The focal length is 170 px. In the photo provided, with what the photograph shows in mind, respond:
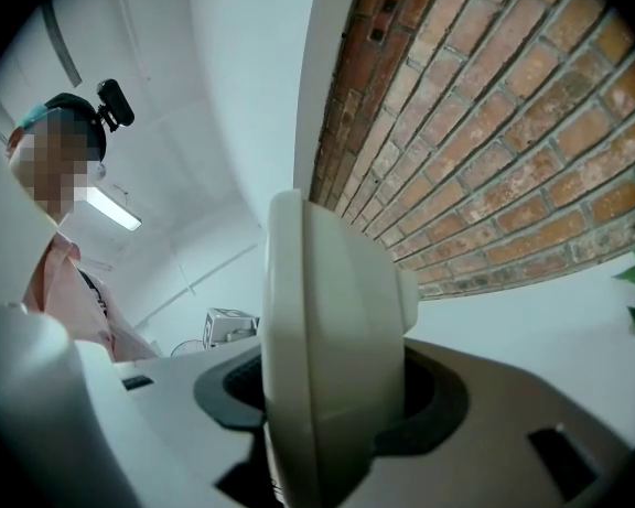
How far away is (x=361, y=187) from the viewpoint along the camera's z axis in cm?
52.8

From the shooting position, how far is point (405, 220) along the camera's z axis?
1.460ft

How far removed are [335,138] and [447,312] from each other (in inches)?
25.60

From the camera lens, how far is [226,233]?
2437mm

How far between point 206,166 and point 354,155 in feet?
7.394

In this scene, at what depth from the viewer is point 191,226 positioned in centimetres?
238.6

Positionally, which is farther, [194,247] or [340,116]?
[194,247]

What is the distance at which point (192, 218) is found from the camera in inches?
95.35

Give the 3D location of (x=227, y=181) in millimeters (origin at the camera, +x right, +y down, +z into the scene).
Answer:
(-1387, -1106, 2276)

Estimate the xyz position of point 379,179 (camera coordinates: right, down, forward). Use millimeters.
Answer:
(180, -220, 440)

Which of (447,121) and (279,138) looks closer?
(447,121)

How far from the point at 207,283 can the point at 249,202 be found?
131.2cm

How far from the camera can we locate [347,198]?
0.623 meters

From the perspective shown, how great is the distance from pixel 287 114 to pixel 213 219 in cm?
265.2

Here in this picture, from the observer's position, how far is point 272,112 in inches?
17.04

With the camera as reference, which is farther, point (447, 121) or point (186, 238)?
point (186, 238)

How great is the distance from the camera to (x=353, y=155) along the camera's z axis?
470 mm
